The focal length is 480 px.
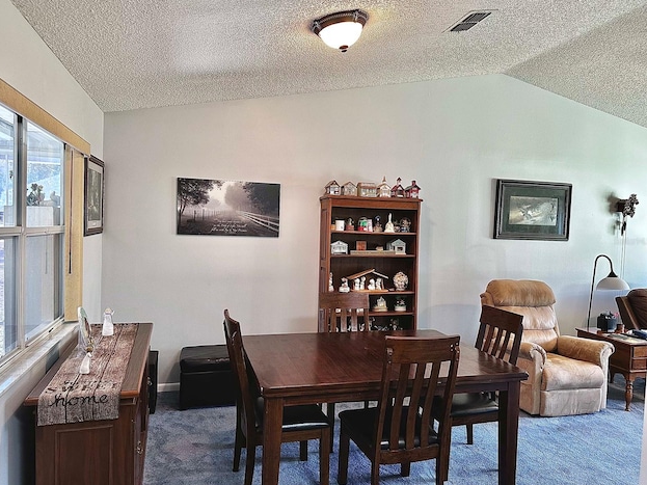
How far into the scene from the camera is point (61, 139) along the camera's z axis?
8.41 feet

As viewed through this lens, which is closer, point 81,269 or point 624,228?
point 81,269

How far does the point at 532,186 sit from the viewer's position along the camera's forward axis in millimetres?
5190

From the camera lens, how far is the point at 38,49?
225 cm

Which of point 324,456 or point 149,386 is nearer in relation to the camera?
point 324,456

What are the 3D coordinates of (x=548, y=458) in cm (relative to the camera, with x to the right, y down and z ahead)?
(151, 145, 326)

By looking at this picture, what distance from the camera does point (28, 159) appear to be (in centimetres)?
230

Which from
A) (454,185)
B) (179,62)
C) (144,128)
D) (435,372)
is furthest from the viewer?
(454,185)

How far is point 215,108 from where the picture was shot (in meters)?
4.27

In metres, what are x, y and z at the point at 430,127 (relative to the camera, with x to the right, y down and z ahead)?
(1.08, -1.16, 4.87)

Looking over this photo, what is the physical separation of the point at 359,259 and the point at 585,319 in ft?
9.14

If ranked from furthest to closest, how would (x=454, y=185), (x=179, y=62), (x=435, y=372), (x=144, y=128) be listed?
(x=454, y=185)
(x=144, y=128)
(x=179, y=62)
(x=435, y=372)

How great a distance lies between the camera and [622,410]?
4155mm

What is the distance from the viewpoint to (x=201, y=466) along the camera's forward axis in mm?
2997

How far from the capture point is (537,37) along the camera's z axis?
371 cm

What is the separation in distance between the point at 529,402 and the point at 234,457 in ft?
8.01

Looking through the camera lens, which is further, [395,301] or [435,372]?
[395,301]

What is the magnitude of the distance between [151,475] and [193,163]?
2.49 m

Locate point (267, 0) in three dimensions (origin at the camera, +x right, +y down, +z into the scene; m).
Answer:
(-0.27, -1.17, 2.34)

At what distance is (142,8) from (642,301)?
521 cm

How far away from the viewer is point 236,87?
12.7ft

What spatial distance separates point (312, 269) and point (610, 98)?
350 centimetres

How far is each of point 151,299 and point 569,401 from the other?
3.61 metres
